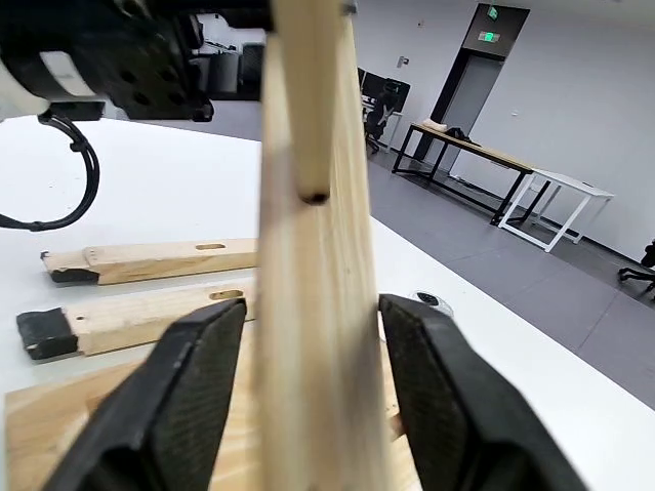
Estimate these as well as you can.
The 3D distance between the surface at (348, 355) and the surface at (370, 404) comes to 0.015m.
The distance from the camera to the surface at (323, 453) is 0.078m.
In this photo, of the surface at (348, 355) and the surface at (216, 293), the more distant one is the surface at (216, 293).
The z-distance from the camera to the surface at (370, 404) is 0.086m.
The surface at (292, 27) and the surface at (264, 284) are 0.063m apart.
The surface at (264, 284) lies at roughly 0.094m from the camera.
Checking the surface at (373, 308) against the surface at (292, 27), the farther from the camera turns out to be the surface at (373, 308).
